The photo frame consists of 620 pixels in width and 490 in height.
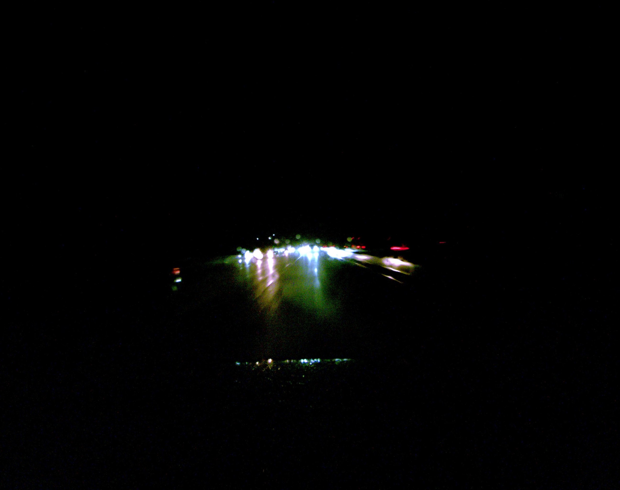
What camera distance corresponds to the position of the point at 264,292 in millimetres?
8174

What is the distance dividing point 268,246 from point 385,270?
27.0m

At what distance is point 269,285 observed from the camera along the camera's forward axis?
31.5 feet

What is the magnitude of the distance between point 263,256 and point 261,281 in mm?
24634

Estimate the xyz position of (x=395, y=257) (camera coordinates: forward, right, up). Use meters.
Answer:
(13.55, 5.28, -0.63)

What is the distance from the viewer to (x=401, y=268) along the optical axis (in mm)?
8265

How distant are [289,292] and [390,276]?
4348 millimetres

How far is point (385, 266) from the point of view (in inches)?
400

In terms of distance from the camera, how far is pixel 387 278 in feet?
31.1

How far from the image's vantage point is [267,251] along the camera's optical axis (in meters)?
35.2

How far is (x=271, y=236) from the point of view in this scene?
35722 mm

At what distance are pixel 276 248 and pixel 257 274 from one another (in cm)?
2485

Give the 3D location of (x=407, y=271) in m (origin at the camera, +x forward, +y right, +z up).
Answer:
(7.71, 3.41, -0.85)

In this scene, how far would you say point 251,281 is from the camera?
1111cm

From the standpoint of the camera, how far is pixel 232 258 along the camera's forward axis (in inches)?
1906

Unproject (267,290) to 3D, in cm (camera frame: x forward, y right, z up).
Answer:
(853, -173, -168)
